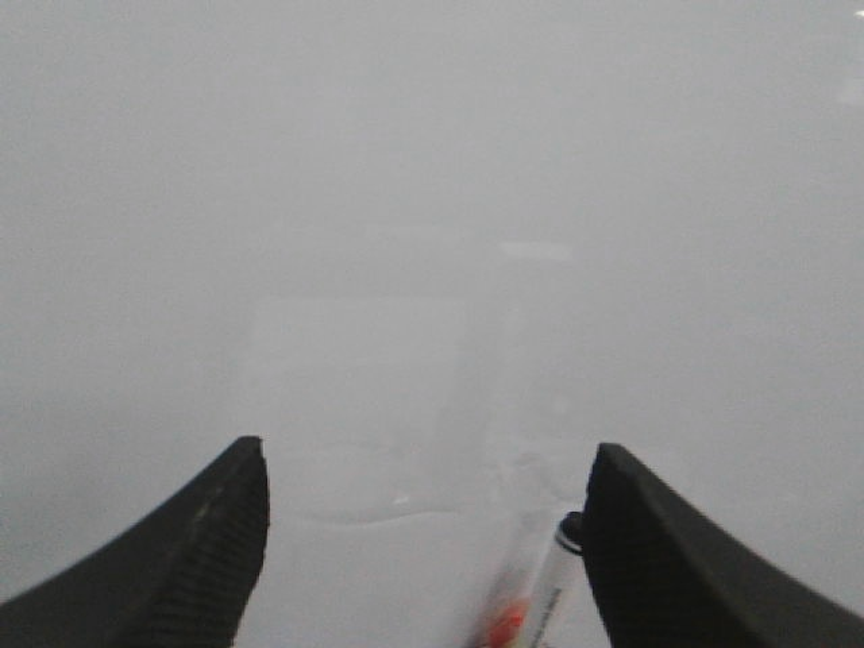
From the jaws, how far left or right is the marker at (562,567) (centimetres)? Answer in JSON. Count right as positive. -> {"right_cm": 4.7}
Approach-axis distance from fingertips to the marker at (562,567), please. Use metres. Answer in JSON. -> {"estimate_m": 0.088}
